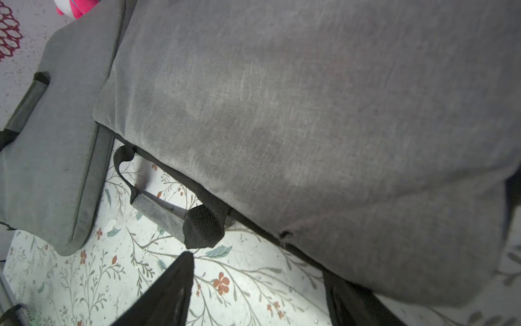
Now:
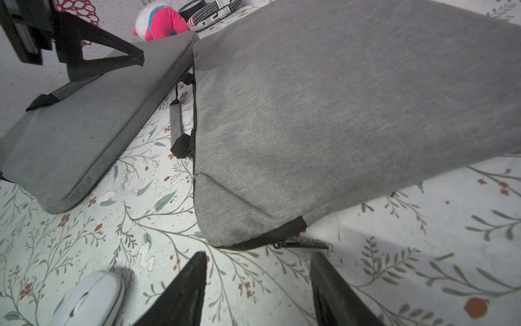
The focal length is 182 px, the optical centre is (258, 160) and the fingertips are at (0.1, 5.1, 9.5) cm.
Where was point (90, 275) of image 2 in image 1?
[124, 308]
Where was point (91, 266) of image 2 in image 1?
[123, 300]
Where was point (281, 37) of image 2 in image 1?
out of view
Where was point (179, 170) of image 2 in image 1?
[168, 182]
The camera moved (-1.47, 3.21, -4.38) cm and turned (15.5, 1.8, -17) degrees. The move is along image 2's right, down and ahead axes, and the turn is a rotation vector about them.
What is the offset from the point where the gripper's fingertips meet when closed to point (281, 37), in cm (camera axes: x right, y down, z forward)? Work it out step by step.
In image 1: out of view, so can't triangulate
Estimated depth ≈ 24.3 cm
Right of the camera ≈ 3.1 cm
Down from the camera ≈ -15.3 cm
Offset = (right, down, depth) - fingertips = (3.1, -15.3, 24.3) - (0.1, 5.1, 9.5) = (3.0, -20.4, 14.8) cm
Between the fingers? no
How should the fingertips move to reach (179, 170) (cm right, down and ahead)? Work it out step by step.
In image 1: (168, 182)
Lens distortion: small
Without the rotation = (168, 182) rotated by (-15.5, -1.8, 17) degrees = (146, 204)
Shift in y = 204 - 170 = 34 px
Pixels from centre = 204 - 160 = 44 px
Depth = (focal length * move down - pixels from centre * move ahead) / shift = (182 * 3.21 - 44 * (-4.38)) / 34 = (584.22 - (-192.72)) / 34 = 776.94 / 34 = 22.9 cm
Right of the camera = (x - centre x) * depth / focal length = (179 - 258) * 22.9 / 182 = -9.9 cm
Down from the camera = (y - centre y) * depth / focal length = (170 - 160) * 22.9 / 182 = 1.3 cm
Offset = (right, down, depth) - fingertips = (-9.9, 1.3, 22.9) - (0.1, 5.1, 9.5) = (-10.0, -3.8, 13.4) cm
Between the fingers? no
